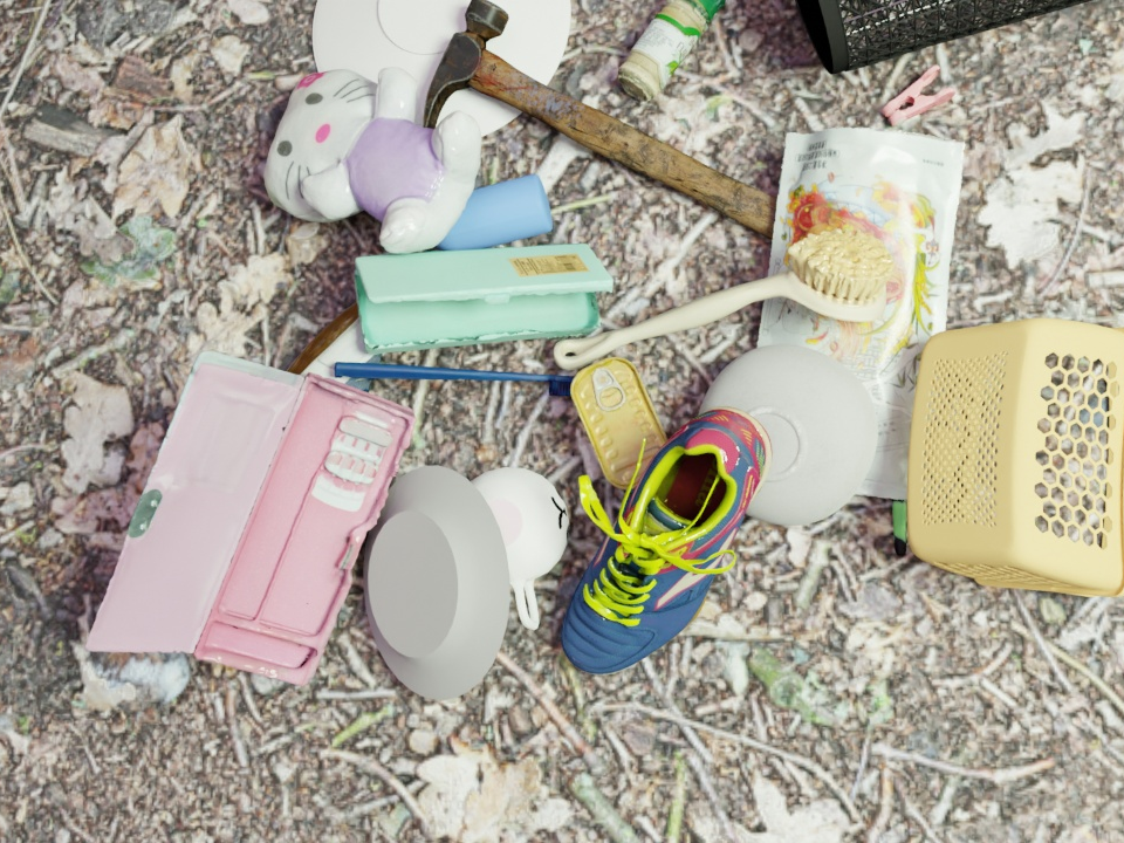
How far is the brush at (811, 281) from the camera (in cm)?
79.5
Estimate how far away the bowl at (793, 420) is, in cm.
78.1
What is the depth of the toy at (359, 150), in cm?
84.8
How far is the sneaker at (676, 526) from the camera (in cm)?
75.4
